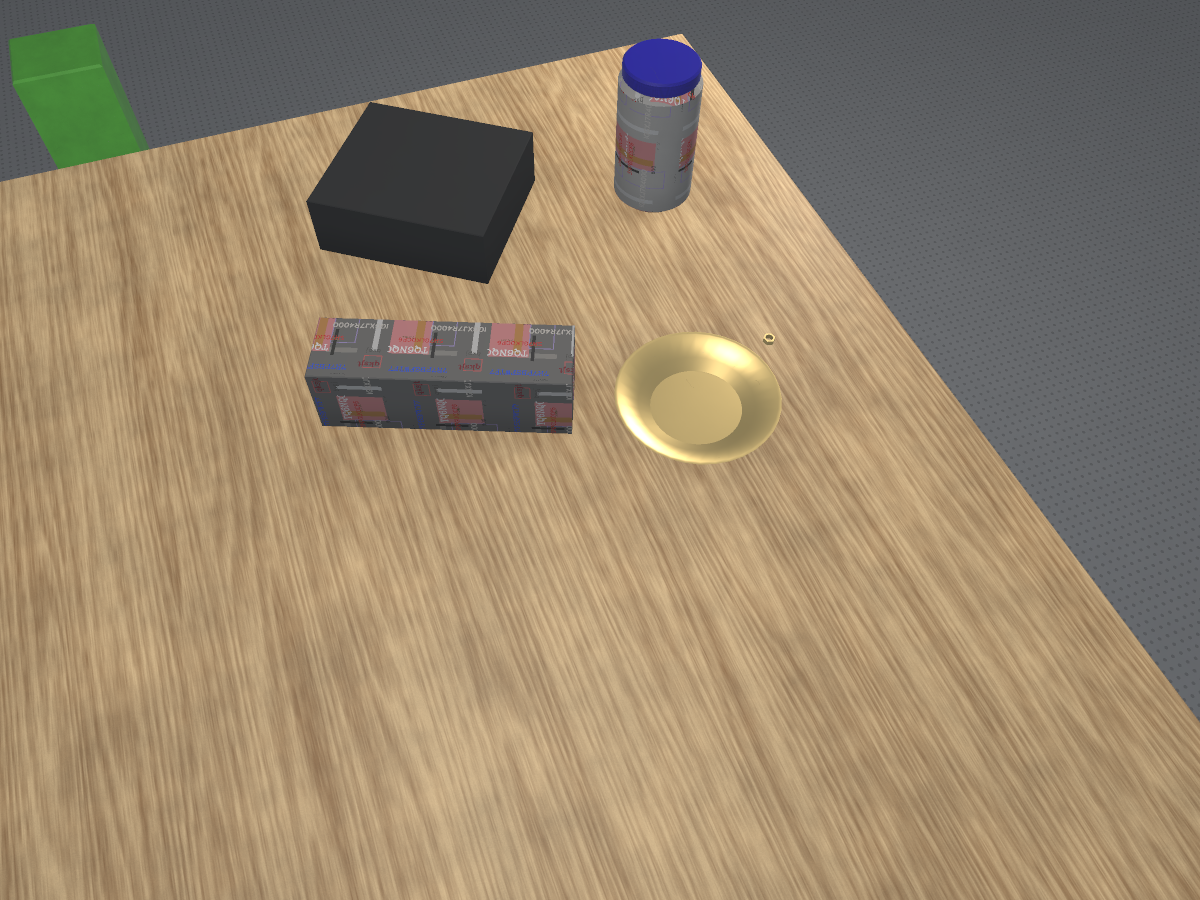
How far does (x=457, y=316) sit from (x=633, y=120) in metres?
0.244

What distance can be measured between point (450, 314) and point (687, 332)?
221mm

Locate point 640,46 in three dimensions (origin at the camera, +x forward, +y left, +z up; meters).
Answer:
(0.900, -0.037, 0.371)

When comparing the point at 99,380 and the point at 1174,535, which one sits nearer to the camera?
the point at 99,380

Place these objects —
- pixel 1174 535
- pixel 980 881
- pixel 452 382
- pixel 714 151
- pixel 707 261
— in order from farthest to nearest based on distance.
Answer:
pixel 1174 535 → pixel 714 151 → pixel 707 261 → pixel 452 382 → pixel 980 881

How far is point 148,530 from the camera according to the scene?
773mm

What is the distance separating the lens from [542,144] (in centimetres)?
105.0

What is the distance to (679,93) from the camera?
878 millimetres

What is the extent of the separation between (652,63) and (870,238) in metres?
1.340

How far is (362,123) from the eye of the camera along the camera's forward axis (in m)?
0.967

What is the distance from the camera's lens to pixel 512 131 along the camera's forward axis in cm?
96.5

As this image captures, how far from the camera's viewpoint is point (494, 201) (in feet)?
2.975

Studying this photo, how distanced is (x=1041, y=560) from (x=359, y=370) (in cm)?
56.2

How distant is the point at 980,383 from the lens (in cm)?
188.7

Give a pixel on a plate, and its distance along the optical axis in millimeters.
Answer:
(698, 398), 854 millimeters

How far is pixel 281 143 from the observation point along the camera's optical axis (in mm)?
1042

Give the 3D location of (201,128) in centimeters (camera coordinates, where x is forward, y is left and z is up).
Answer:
(227.4, 92.6, 74.7)

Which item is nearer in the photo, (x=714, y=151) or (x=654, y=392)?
(x=654, y=392)
